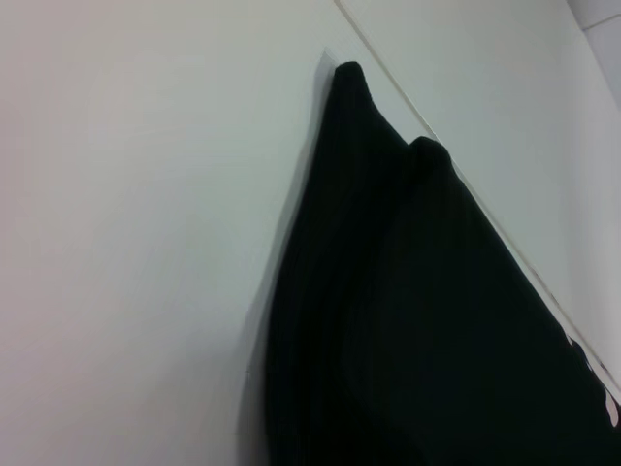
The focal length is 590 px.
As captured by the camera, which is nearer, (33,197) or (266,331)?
(33,197)

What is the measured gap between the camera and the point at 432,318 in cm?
25.0

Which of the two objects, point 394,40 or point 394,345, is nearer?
point 394,345

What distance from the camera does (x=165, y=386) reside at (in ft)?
0.484

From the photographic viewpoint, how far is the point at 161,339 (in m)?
0.151

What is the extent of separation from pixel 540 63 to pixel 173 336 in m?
0.505

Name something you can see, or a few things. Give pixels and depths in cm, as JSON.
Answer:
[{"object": "shirt", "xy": [417, 321], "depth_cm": 24.0}]

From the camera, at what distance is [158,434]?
14.3 centimetres

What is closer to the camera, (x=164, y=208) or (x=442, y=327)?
(x=164, y=208)

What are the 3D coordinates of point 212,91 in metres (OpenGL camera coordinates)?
(-0.029, 0.046, -0.191)

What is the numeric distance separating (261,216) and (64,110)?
0.069m

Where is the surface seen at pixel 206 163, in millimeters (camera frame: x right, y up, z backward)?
(-30, 22, -180)

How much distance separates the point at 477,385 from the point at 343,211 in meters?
0.110

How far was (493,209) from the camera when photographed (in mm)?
352

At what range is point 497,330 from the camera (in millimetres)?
300

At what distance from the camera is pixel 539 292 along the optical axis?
1.230ft

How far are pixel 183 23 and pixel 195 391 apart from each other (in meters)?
0.114

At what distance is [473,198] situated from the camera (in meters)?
0.331
